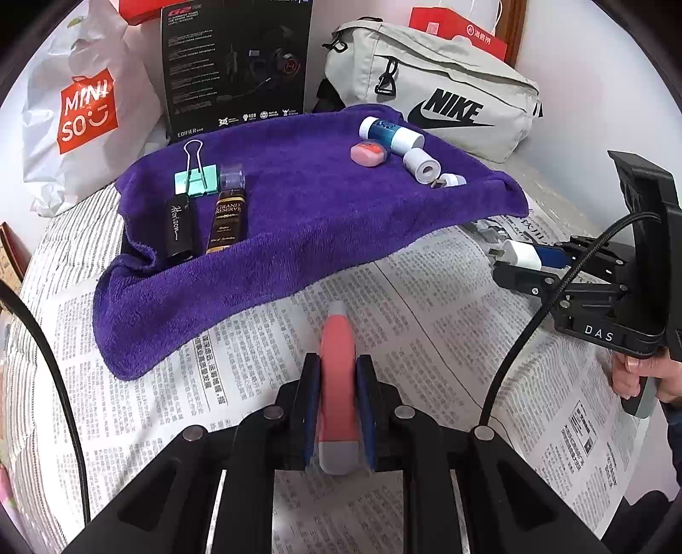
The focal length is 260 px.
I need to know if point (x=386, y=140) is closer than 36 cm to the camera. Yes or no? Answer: Yes
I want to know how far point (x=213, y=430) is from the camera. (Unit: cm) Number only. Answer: 10
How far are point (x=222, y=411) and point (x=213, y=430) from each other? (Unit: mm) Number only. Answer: 11
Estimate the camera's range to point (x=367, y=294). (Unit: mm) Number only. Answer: 157
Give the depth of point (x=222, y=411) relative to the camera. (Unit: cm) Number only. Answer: 11
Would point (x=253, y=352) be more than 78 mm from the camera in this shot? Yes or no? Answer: Yes
